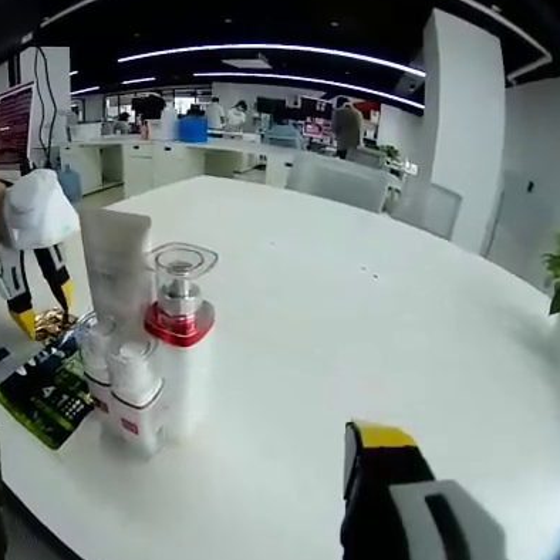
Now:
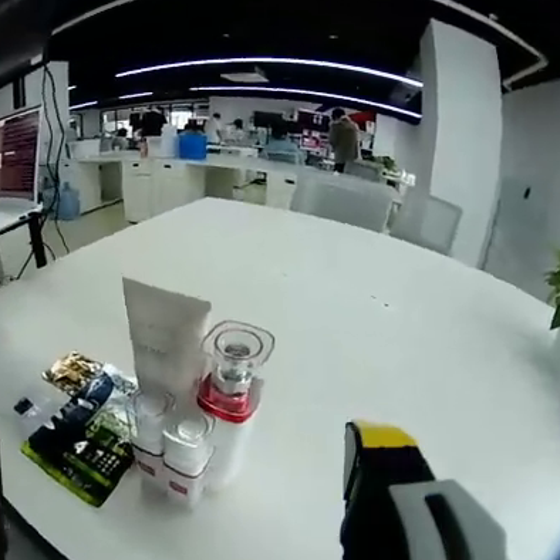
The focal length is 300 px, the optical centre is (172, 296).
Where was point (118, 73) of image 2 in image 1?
[120, 58]
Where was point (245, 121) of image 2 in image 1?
[248, 107]
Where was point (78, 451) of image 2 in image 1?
[46, 395]
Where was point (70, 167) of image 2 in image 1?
[71, 150]
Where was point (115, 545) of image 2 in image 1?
[70, 491]
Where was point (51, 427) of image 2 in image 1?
[23, 372]
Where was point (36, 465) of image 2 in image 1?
[3, 408]
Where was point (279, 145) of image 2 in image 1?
[281, 130]
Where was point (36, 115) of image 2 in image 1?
[29, 92]
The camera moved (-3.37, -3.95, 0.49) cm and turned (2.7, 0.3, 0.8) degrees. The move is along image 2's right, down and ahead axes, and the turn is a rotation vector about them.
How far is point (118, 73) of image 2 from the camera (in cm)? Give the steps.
Same point in image 1: (120, 58)
Lens distortion: too large to triangulate
Depth by eye ≈ 434.8 cm
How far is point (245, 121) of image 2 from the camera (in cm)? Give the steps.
Same point in image 1: (248, 107)
Lens distortion: too large to triangulate
Depth by eye ≈ 485.0 cm
